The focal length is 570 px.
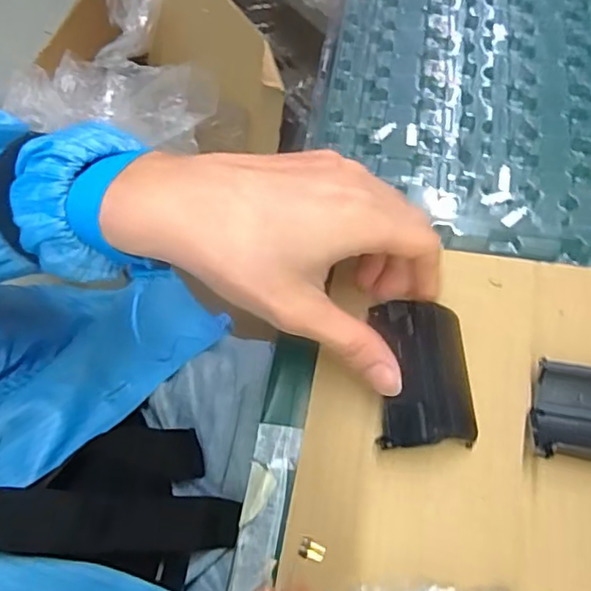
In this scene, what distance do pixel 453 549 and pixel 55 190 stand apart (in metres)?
0.241

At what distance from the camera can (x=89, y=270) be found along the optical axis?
0.926 feet

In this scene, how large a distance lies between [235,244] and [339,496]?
13.6cm

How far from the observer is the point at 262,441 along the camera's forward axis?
293 millimetres

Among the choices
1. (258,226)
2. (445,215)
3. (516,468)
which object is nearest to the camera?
(258,226)

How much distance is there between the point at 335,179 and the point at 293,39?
18.94 inches

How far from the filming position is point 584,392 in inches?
10.81

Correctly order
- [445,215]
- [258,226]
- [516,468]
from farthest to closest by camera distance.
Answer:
[445,215] > [516,468] > [258,226]

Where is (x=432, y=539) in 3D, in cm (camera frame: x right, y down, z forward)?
(6.3, 11.1, 26.6)

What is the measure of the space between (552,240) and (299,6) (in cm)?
39.4

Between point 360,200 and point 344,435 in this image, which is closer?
point 360,200

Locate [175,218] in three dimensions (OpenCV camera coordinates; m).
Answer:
(-0.050, -0.033, 0.241)

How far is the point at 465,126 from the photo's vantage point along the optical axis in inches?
13.94

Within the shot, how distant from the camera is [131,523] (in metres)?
0.362

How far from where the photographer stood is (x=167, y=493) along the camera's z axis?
0.384 meters

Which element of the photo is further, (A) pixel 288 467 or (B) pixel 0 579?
(B) pixel 0 579

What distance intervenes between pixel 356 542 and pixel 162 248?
164 mm

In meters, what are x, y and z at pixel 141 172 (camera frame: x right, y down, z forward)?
(-0.068, -0.055, 0.255)

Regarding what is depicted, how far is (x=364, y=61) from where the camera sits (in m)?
0.390

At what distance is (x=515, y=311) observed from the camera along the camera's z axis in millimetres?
302

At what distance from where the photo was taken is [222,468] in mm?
407

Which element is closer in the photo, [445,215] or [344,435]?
[344,435]

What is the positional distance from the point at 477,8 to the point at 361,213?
0.789 ft
